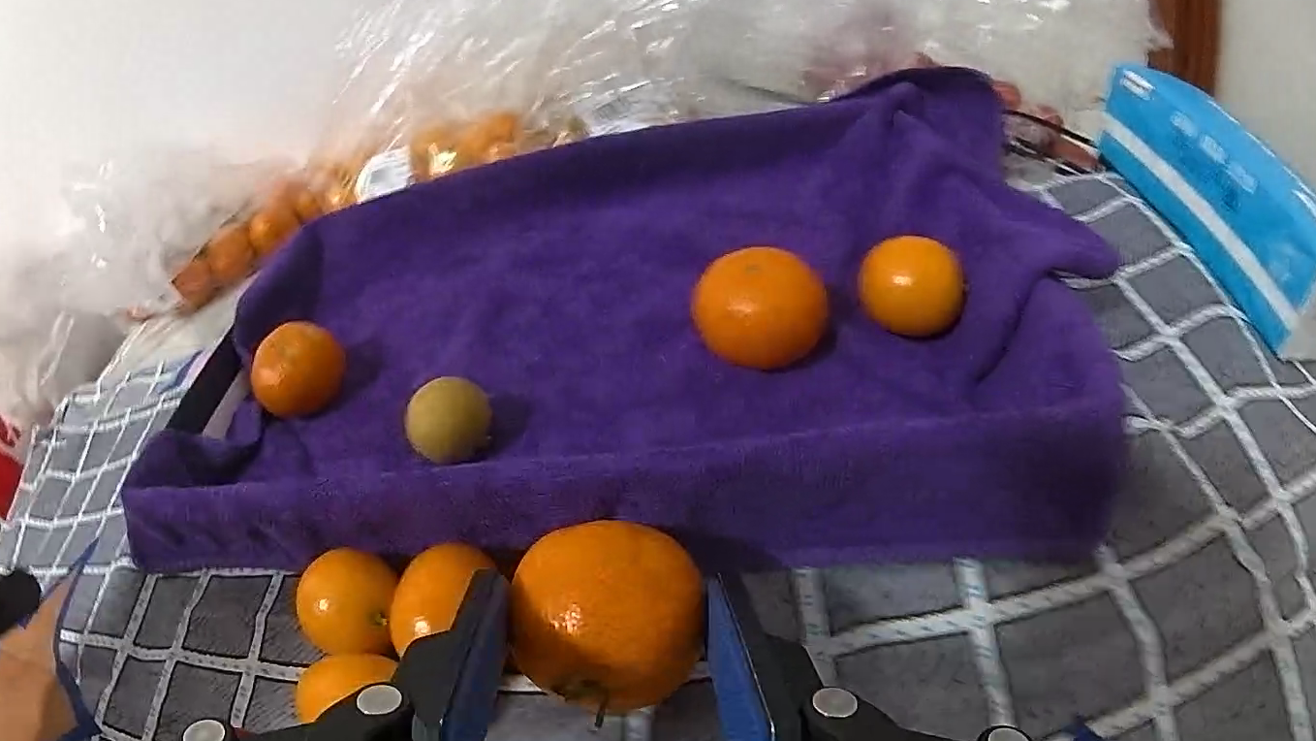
For a two-finger grasp, how wide is the orange at [760, 307]? Answer in a sentence.
The estimated width of the orange at [760, 307] is 0.042 m.
